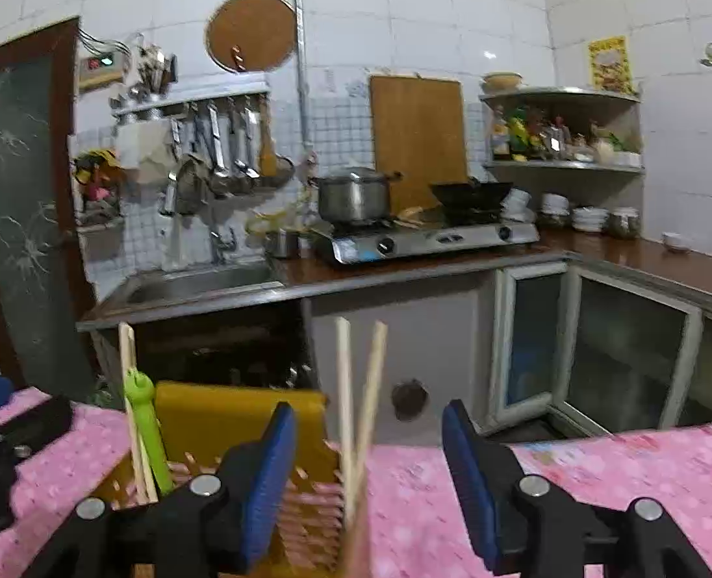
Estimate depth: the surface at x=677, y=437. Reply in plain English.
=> The surface at x=677, y=437 sits about 32 centimetres away.
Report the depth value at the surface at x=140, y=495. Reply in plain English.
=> It's roughly 20 centimetres from the lens.
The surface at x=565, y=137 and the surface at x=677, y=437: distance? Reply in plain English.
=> About 147 centimetres.
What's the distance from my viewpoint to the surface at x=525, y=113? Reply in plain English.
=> Depth: 154 centimetres.
